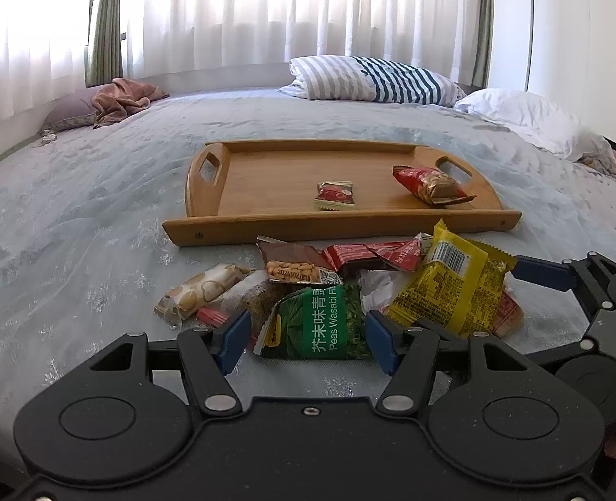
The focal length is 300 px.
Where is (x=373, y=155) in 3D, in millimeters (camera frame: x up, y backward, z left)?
(153, -464, -105)

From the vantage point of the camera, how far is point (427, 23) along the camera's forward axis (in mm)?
1363

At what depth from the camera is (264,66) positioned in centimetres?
146.5

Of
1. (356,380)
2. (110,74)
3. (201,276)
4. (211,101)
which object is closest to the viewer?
(356,380)

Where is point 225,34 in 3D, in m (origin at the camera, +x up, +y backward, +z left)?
(1.191, -1.315, 0.465)

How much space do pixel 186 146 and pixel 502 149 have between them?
763 mm

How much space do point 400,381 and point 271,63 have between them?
1.778m

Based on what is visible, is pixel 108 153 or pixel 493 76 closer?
pixel 108 153

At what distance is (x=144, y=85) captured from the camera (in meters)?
1.188

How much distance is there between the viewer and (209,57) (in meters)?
1.379

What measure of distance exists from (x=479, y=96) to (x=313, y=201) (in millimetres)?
1367

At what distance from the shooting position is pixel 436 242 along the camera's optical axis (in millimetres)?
195

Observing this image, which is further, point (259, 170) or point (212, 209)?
point (259, 170)

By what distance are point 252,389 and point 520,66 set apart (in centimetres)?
185.4

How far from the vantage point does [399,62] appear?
1.515 meters

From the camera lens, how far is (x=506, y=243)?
0.274 metres

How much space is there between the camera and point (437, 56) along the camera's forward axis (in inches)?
58.77
